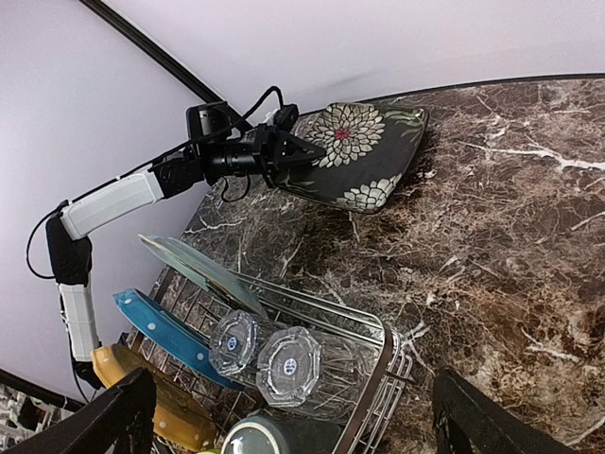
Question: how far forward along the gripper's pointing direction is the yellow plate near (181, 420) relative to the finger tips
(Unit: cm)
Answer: 10.8

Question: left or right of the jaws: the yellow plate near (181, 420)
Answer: left

